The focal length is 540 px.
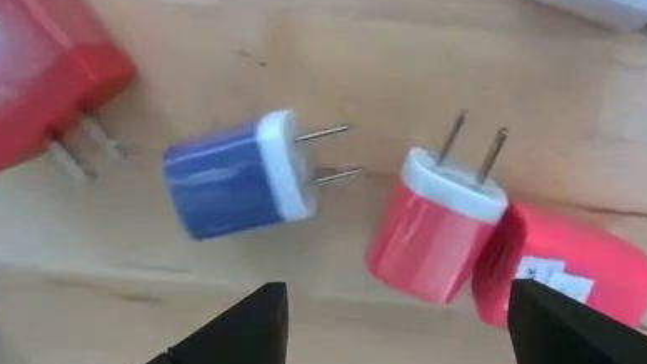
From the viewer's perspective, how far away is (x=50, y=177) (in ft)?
0.600

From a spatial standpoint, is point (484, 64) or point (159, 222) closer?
point (484, 64)

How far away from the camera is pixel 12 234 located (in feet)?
0.625

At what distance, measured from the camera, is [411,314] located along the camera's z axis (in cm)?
18.4

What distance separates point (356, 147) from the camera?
0.170m

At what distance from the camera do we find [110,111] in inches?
6.88

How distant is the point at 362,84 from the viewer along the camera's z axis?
0.164m

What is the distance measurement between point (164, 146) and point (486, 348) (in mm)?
128

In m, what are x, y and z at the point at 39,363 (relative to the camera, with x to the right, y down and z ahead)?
(-0.106, 0.068, 0.205)

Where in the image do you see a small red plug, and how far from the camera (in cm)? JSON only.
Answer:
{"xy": [436, 229], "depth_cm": 14.6}

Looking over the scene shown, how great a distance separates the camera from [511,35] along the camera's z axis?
156 millimetres

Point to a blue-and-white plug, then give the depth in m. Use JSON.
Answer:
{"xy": [234, 174], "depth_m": 0.145}

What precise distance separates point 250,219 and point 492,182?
0.239ft

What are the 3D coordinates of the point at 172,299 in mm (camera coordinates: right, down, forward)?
(-52, 41, 191)

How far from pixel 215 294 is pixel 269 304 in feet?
0.331

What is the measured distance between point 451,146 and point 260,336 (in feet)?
0.333

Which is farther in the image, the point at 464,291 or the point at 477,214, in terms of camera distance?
the point at 464,291

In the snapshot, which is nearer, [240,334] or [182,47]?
[240,334]

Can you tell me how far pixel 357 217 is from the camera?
17.6cm
